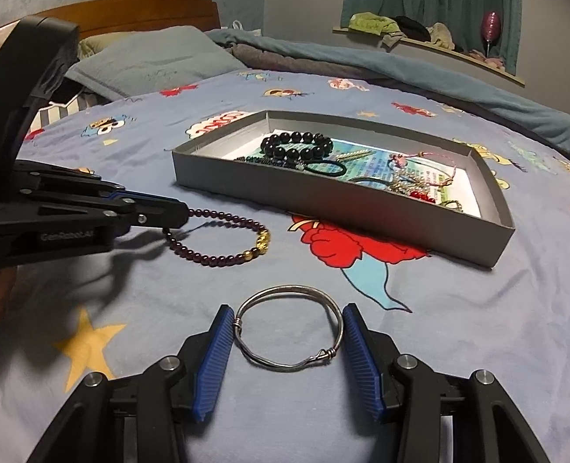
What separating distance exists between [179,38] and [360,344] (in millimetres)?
1284

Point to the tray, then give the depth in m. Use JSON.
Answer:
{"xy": [333, 213], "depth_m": 0.192}

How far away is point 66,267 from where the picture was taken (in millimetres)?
147

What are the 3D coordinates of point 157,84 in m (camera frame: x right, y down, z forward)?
(-0.383, -0.450, 0.662)

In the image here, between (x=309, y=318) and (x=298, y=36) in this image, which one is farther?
(x=298, y=36)

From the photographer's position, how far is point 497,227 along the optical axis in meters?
0.136

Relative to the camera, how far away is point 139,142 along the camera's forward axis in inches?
13.68

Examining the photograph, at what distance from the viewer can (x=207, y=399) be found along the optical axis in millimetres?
70

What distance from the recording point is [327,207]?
0.192 m

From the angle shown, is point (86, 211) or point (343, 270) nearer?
point (86, 211)

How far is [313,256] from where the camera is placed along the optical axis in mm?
164

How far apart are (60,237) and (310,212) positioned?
0.535ft

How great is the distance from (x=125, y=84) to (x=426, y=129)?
813 millimetres

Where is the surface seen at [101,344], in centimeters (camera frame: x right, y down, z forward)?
(-9.5, 5.7, 10.6)

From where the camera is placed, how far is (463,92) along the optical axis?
0.782 metres

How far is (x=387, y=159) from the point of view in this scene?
0.983ft

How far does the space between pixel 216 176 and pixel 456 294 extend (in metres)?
0.201

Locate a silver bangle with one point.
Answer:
[289, 288]
